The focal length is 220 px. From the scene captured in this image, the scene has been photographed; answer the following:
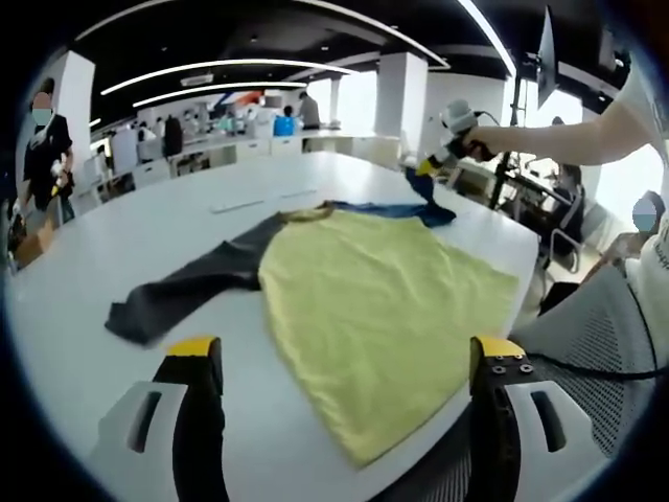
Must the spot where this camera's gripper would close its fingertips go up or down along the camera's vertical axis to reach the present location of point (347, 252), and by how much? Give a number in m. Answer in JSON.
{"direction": "up", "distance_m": 0.041}

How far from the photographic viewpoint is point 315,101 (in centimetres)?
407.5

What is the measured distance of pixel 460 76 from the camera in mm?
3301

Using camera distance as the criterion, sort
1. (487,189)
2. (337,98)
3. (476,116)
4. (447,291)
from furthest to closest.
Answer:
(337,98), (487,189), (476,116), (447,291)

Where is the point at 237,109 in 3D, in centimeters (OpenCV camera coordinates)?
(-288.8, -373.3, 469.2)

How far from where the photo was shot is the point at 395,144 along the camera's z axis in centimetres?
330.6

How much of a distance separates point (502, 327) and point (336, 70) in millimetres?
6778

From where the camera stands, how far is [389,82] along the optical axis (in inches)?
141.14

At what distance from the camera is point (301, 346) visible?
20.4cm

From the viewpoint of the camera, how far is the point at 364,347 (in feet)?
0.68

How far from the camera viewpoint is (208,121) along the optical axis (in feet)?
14.42

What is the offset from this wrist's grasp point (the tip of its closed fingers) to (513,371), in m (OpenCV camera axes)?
(0.074, 0.002, -0.063)

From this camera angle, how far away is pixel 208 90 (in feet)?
13.59

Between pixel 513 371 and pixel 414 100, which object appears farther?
pixel 414 100

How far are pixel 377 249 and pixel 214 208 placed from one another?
41.2 centimetres

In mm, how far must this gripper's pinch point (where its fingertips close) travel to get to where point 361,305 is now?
137

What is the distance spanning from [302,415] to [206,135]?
5.96 meters

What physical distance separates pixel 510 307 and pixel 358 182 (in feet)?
1.91

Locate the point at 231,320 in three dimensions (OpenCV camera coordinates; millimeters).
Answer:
(-129, 85, 222)

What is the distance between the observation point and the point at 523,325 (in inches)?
8.81

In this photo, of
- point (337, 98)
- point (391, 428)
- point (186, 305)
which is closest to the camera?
point (391, 428)

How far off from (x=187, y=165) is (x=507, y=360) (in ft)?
16.70

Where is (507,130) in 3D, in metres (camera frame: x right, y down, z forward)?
(0.303, -0.215, 0.285)

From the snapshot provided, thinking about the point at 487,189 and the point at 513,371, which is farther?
the point at 487,189

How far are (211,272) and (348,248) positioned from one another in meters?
0.22

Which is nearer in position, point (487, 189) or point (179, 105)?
point (487, 189)

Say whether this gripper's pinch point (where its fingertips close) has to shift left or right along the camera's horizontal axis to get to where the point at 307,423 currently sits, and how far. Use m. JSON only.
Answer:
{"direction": "left", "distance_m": 0.027}
